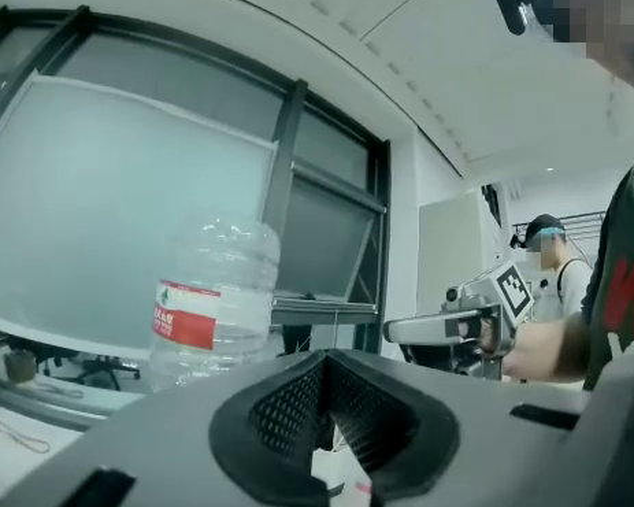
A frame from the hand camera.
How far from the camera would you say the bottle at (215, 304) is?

Close to 0.32 m.

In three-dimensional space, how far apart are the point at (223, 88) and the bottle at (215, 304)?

~1.39 m

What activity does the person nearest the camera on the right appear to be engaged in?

Holding a handheld device with a marker

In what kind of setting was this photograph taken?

It was taken in an indoor room with white walls and large dark-framed windows.

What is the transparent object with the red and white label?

A large plastic bottle

